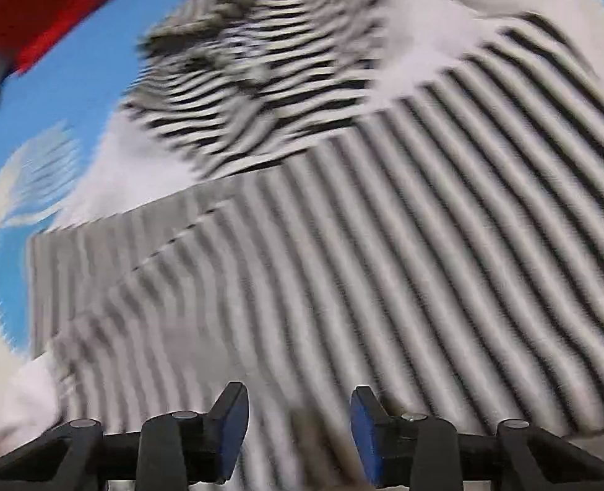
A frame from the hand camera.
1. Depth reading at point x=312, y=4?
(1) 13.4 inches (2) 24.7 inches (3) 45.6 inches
1
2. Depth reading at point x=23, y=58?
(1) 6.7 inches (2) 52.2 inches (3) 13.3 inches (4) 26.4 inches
4
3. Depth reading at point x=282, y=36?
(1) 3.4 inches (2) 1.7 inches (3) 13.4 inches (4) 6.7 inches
3
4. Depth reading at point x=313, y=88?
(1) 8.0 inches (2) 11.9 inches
2
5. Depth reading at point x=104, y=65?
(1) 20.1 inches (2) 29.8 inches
1
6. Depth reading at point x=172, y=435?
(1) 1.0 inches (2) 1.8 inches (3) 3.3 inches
3
